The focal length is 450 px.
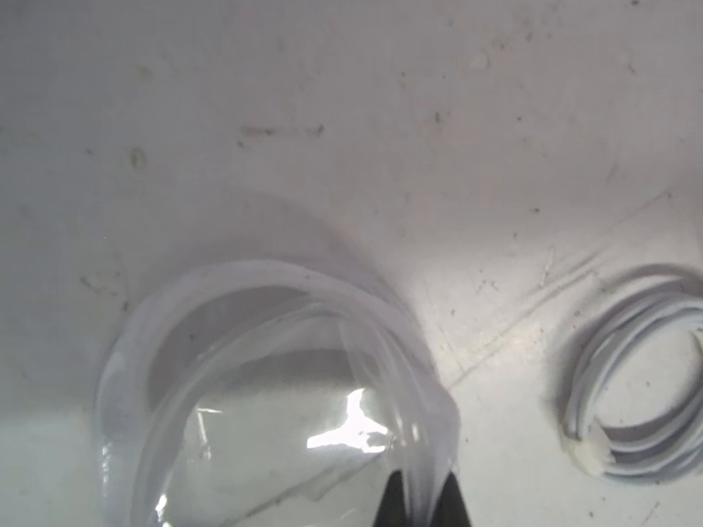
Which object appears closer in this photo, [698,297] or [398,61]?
[398,61]

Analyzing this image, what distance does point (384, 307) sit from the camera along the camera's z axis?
4.22 inches

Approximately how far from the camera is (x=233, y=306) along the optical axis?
4.09 inches

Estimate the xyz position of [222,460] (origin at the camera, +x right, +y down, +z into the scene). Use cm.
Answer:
(-2.9, 4.3, 11.6)

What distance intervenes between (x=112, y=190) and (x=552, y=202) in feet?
0.302

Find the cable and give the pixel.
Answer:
[652,393]

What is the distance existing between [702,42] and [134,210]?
0.127m

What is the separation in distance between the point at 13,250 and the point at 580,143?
0.385 feet

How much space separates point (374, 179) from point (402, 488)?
0.057 m

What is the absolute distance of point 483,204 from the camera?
0.330ft

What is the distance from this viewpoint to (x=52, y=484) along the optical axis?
11.7 centimetres

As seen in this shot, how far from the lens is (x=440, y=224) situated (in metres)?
0.102

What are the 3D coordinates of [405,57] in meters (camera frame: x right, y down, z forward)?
(0.011, -0.039, 0.089)

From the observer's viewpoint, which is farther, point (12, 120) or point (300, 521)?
point (300, 521)

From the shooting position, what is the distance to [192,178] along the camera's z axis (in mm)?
95

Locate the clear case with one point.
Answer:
(245, 435)

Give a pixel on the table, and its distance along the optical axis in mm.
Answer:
[420, 16], 86 mm

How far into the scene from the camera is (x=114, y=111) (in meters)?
0.090

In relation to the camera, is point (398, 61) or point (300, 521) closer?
point (398, 61)

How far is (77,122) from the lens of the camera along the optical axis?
0.296 feet
